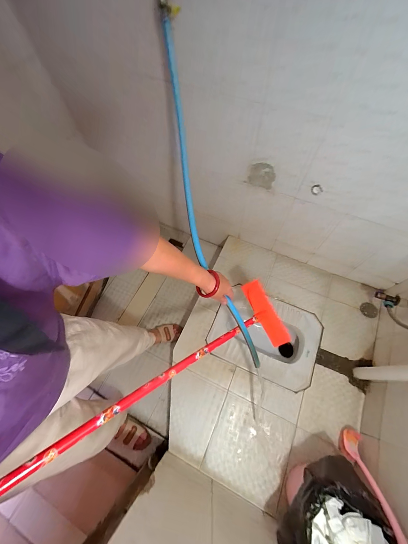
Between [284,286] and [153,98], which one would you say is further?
[284,286]

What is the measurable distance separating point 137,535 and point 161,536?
0.058 metres

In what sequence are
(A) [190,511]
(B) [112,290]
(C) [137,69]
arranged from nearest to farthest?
(A) [190,511] < (C) [137,69] < (B) [112,290]

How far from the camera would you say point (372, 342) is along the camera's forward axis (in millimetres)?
985

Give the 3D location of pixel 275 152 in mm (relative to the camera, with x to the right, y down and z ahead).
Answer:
(251, -418, 760)

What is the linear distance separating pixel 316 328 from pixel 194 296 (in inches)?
26.40

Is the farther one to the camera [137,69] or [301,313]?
[301,313]

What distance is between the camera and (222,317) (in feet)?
3.759

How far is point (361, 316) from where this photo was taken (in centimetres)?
103.8

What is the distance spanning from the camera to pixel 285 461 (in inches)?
33.16

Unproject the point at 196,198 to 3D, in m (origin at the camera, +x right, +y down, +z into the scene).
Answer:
(-0.038, -0.395, 1.166)

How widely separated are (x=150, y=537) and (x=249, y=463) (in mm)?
535

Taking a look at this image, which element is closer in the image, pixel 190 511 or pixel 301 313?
pixel 190 511

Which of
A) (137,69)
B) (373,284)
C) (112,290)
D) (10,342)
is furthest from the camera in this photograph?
(112,290)

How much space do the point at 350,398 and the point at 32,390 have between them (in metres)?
1.107

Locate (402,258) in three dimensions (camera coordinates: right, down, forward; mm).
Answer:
(797, -54, 869)

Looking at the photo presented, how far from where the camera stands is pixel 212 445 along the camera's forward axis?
0.864 meters

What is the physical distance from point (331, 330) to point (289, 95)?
95.2 centimetres

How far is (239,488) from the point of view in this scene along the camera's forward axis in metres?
0.805

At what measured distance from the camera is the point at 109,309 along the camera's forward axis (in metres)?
1.294

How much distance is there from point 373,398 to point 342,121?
101.0 cm

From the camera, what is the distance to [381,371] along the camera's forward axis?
0.799 meters

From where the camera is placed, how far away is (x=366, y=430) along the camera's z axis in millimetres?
826
